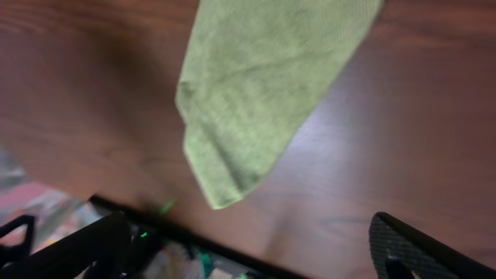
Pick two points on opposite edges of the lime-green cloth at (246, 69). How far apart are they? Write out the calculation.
True span: about 13.2 cm
Edges: (192, 32), (309, 112)
Span in the image = sqrt((309 - 192)^2 + (112 - 32)^2) = 142 px
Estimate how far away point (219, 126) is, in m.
0.25
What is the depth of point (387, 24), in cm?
17.3
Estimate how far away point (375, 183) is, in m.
0.25
